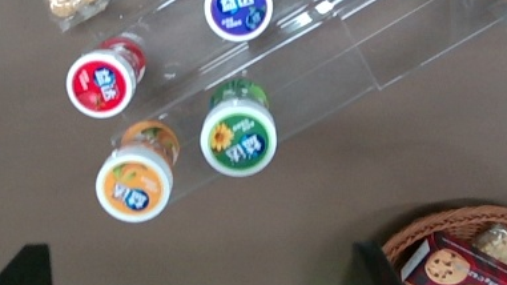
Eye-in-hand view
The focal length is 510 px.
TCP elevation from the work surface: 441 mm
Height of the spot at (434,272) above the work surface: 77 mm
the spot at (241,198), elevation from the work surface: 0 mm
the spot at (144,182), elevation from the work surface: 233 mm
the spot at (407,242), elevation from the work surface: 41 mm
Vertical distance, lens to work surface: 579 mm
